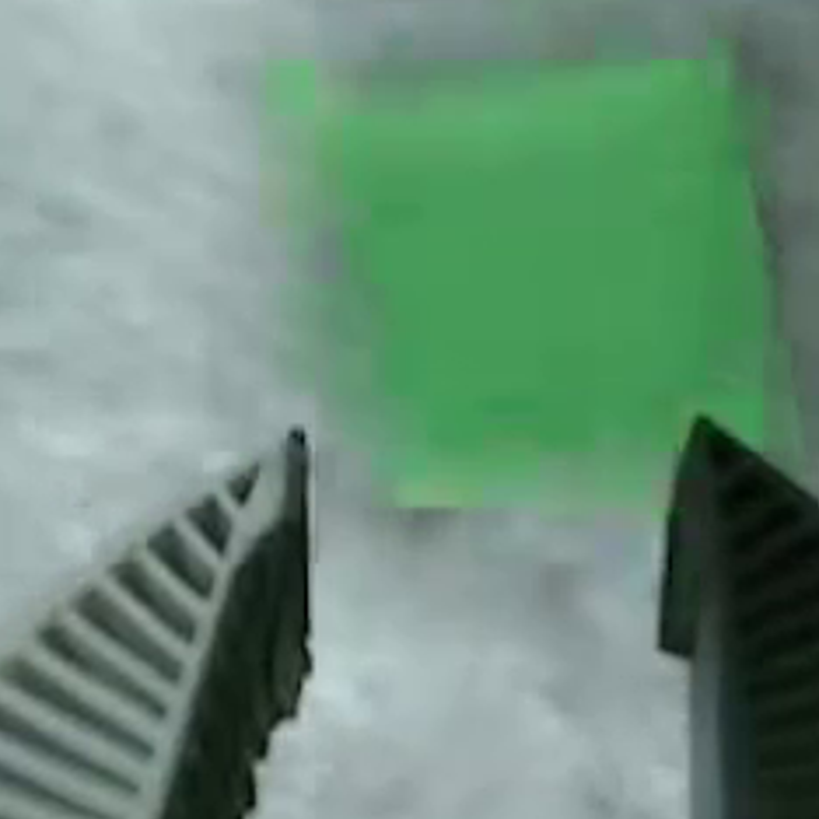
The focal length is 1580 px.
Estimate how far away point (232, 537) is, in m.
0.11
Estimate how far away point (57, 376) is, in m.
0.15
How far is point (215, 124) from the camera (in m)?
0.14
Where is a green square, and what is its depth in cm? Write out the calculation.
Position in the image: (547, 295)
Endpoints: (326, 312), (765, 242)
Size in pixels = √((765 - 326)² + (312 - 242)²) = 445 px
Actual size ≈ 4.0 cm
Depth = focal length · actual size / size in pixels = 1580 · 4.0 / 445 = 14.2 cm
